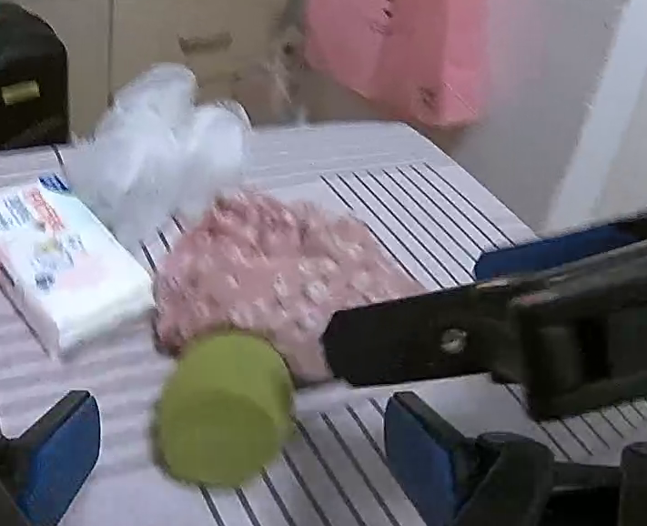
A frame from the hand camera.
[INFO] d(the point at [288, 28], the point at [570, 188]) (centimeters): 60.9
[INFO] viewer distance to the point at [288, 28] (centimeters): 116.8
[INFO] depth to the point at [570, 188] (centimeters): 81.0
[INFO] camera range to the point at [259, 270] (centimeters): 22.0
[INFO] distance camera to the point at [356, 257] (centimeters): 22.9
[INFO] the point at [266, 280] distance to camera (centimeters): 21.7
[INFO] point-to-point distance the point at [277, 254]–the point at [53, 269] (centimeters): 8.0
